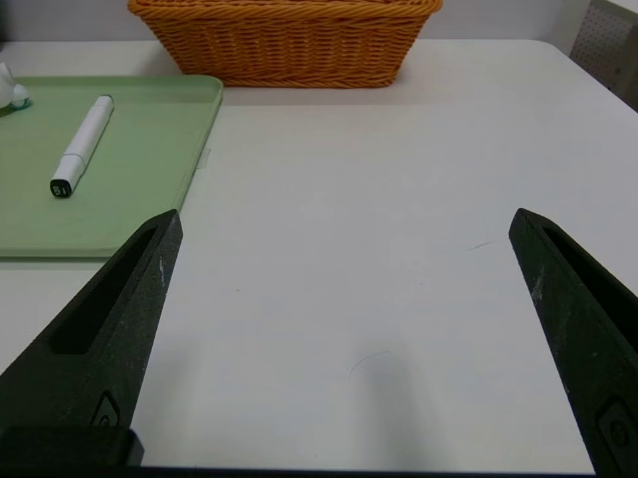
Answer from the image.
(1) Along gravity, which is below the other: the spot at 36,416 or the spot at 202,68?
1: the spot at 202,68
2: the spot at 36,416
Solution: 1
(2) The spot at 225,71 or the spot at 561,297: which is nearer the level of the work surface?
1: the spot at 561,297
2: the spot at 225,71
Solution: 2
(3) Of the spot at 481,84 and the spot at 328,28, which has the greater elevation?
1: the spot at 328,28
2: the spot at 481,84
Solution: 1
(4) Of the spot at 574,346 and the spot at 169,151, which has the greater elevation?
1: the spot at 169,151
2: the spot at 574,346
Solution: 2
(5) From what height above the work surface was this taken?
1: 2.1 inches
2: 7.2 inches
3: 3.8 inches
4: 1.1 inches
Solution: 2
